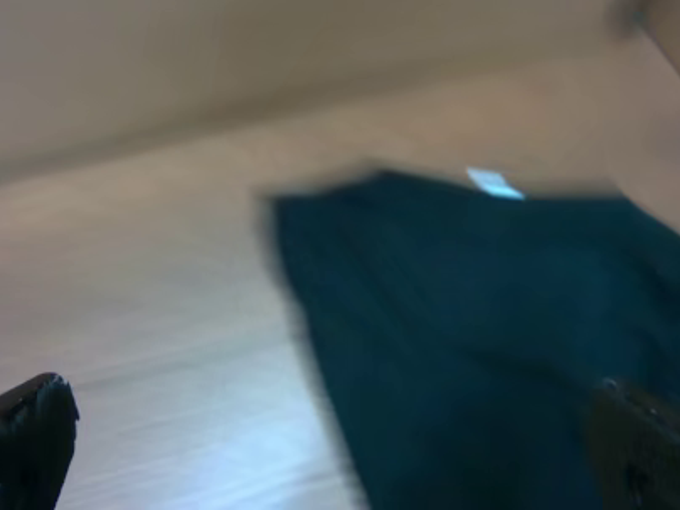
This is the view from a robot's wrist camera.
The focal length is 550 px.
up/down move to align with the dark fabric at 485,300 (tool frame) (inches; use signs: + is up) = -5
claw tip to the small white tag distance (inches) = 13
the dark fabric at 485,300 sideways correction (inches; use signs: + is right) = +4
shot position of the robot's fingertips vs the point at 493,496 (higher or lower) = higher
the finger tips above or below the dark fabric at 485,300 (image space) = below
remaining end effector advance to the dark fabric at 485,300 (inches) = 9
